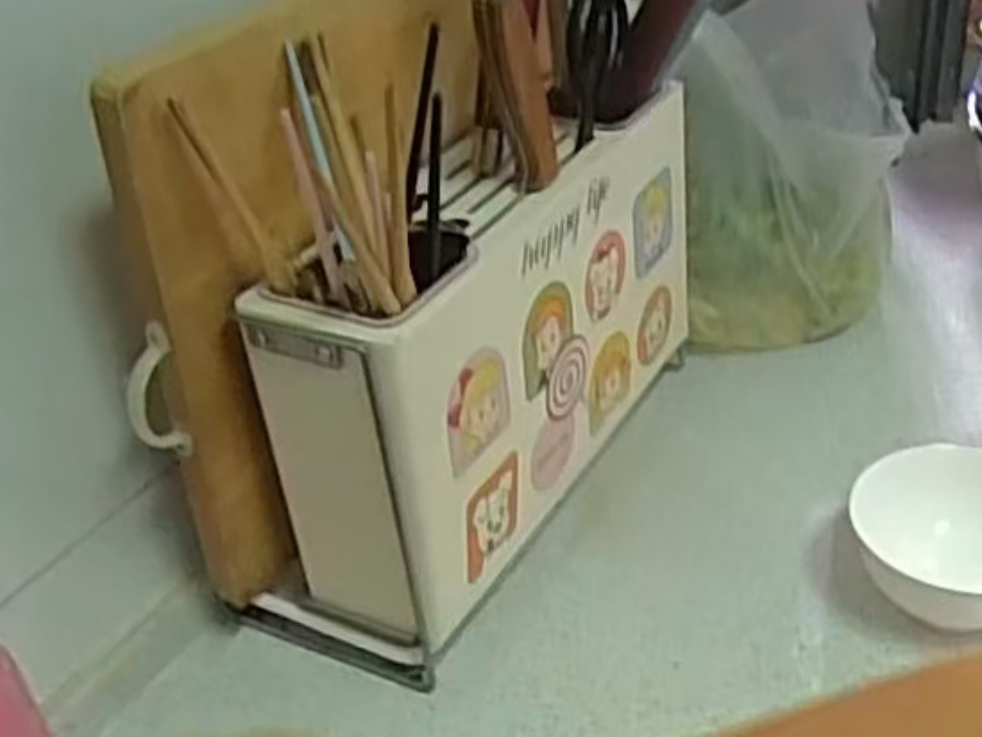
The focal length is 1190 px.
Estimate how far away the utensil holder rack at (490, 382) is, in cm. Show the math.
Endpoints: (676, 83), (270, 625)
True span ~ 42.9 cm
Span in the image = sqrt((676 - 270)**2 + (625 - 83)**2) = 677 px
Distance from the camera = focal length * true span / span in the image = 1190 * 42.9 / 677 = 75.4 cm
